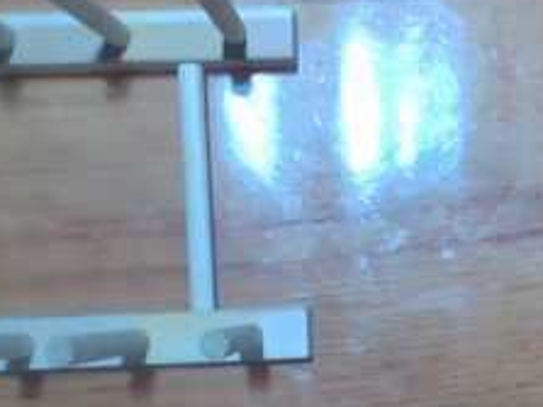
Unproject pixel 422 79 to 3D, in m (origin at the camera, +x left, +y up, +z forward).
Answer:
(-0.058, 0.048, 0.424)

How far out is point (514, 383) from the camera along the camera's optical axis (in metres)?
0.41

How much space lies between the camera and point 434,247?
42.0 centimetres

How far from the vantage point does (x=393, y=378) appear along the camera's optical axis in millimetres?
419

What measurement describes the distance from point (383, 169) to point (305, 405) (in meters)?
0.10

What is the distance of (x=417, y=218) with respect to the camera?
1.382ft

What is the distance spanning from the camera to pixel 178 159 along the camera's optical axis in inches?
16.97

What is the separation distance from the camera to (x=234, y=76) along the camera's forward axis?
43.1 centimetres

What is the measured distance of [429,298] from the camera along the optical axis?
419mm

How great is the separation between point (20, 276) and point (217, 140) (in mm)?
92

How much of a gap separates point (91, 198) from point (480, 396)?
0.552ft

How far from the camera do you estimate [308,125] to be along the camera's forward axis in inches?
16.82

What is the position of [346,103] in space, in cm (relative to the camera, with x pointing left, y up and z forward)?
(-2.9, 3.8, 42.6)

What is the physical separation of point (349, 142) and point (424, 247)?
0.163 ft

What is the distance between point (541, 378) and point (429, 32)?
14.0 centimetres

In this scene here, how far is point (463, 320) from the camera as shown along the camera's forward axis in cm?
41.7

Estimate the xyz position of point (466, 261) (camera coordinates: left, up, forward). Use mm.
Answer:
(-75, -22, 419)

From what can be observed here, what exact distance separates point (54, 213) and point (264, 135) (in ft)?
0.28
